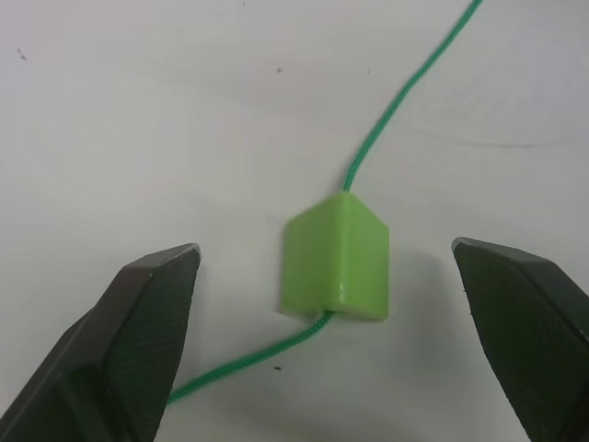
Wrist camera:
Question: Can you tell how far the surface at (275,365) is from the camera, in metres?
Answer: about 0.096 m

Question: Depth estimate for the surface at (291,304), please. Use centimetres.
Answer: about 9.4 cm

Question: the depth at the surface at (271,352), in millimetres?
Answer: about 96 mm

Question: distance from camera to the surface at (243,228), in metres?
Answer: about 0.113 m

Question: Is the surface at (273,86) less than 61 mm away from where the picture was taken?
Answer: no

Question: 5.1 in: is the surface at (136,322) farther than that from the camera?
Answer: no

